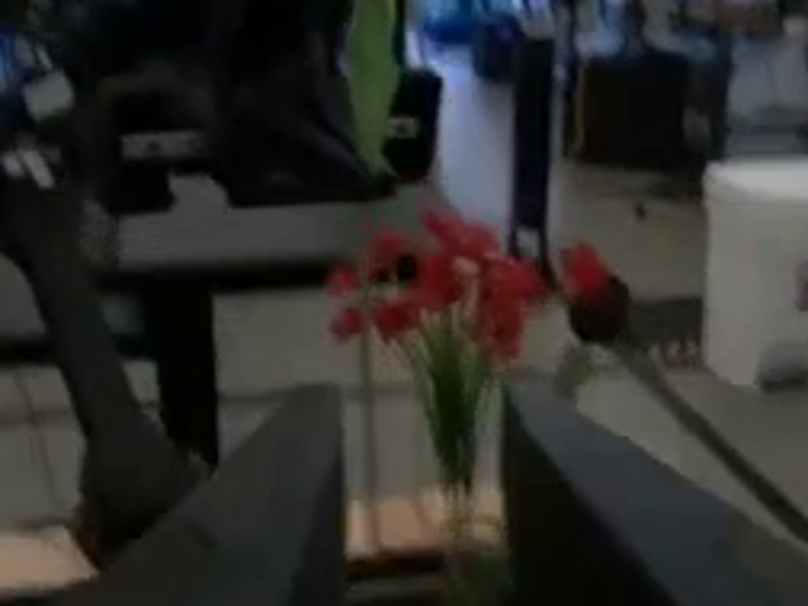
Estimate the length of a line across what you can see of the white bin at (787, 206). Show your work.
Actual span ≈ 66.6 cm
Edge pixels: (786, 380), (790, 159)
Span in pixels = √((790 - 786)² + (380 - 159)²) = 221 px
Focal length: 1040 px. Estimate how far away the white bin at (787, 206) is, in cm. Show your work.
Depth = focal length · actual span / span in pixels = 1040 · 66.6 / 221 = 313.4 cm
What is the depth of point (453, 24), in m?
5.85
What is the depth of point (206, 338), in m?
1.30
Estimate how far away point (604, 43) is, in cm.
538.2
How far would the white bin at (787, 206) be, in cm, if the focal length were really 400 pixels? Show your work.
Depth = focal length · actual span / span in pixels = 400 · 66.6 / 221 = 120.5 cm
